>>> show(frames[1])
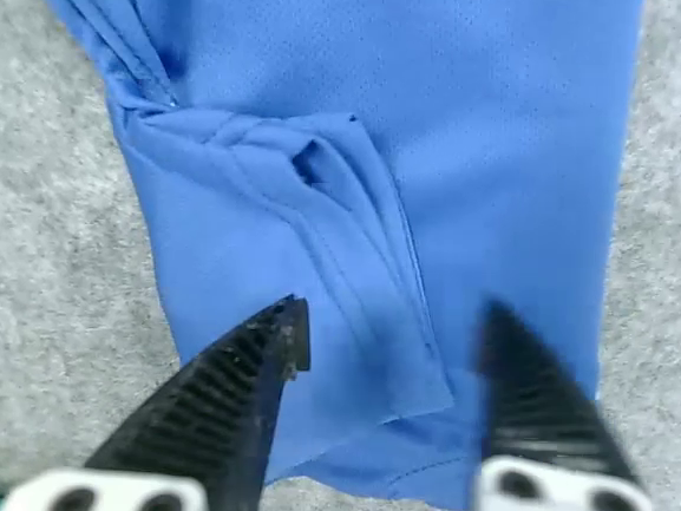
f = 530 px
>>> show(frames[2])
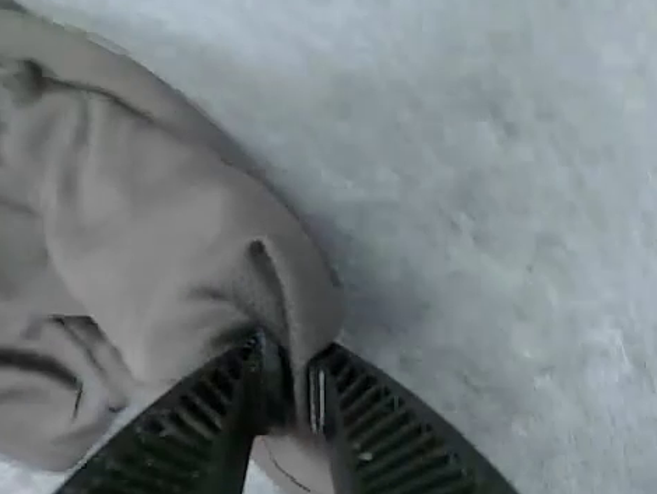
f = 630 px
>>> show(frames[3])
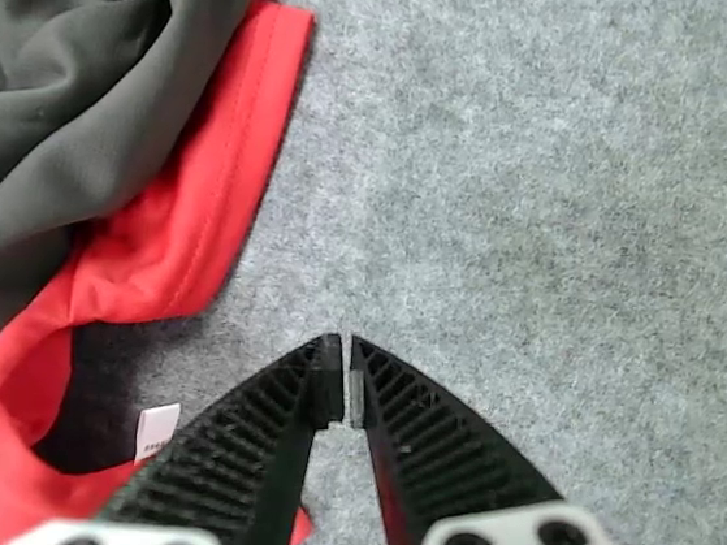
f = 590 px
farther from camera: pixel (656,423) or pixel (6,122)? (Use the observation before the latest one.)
pixel (656,423)

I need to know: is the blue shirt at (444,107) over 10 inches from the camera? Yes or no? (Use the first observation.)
no

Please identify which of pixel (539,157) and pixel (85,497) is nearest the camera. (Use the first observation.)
pixel (85,497)

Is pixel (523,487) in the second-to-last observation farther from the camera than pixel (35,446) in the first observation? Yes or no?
yes

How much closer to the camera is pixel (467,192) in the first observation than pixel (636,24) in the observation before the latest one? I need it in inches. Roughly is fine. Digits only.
6

